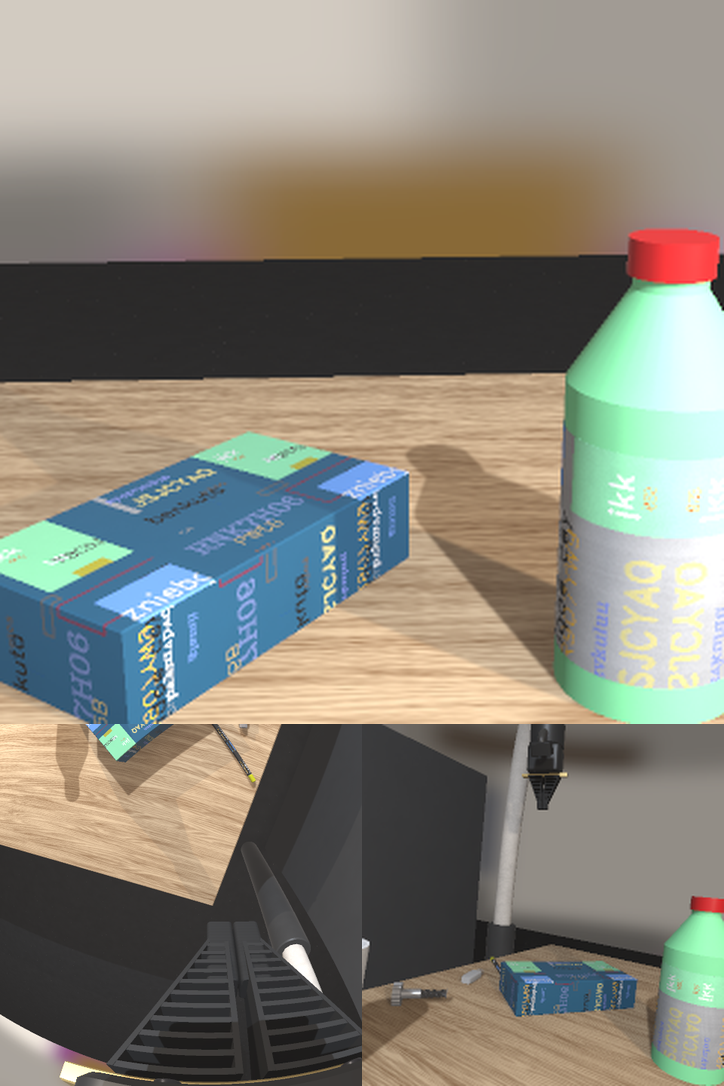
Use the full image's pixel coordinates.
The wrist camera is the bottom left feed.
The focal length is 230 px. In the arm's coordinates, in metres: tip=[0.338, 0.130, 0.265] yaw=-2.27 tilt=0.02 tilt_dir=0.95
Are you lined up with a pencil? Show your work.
Pencil: at (234, 752)
Spot straight below the gripper: (219, 817)
Error right in the picture ≈ 0.025 m
Error up in the picture ≈ 0.115 m
Picture right, in the arm's axes = (cos(yaw), sin(yaw)) = (cos(-2.27), sin(-2.27)) = (-0.644, -0.765)
Picture up, in the arm's axes = (-sin(yaw), cos(yaw)) = (0.765, -0.644)
Move = error right × picture right + error up × picture up = 0.025 × (-0.644, -0.765) + 0.115 × (0.765, -0.644) = (0.072, -0.093) m
New position = tip + move = (0.338, 0.130) + (0.072, -0.093) = (0.410, 0.037) m
Distance to move = √(0.072² + (-0.093)²) = 0.118 m
Lined up (within 0.02 m)? 0.118 ≥ 0.02, so no
